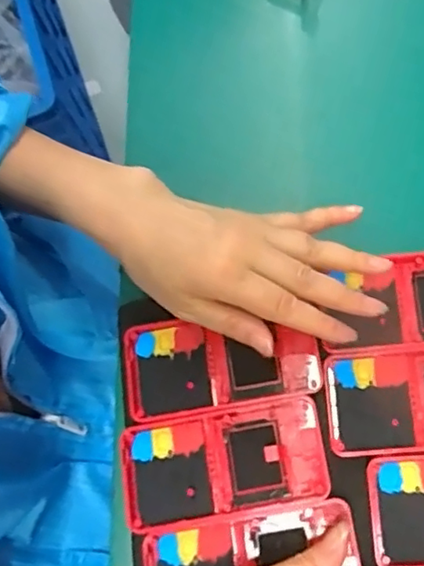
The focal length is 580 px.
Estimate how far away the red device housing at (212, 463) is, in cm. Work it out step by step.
Edges: (123, 482), (323, 443)
Actual size ≈ 12.3 cm
Apparent size = √((323 − 123)² + (482 − 443)²) = 204 px
Distance = focal length × actual size / apparent size = 580 × 12.3 / 204 = 35.0 cm
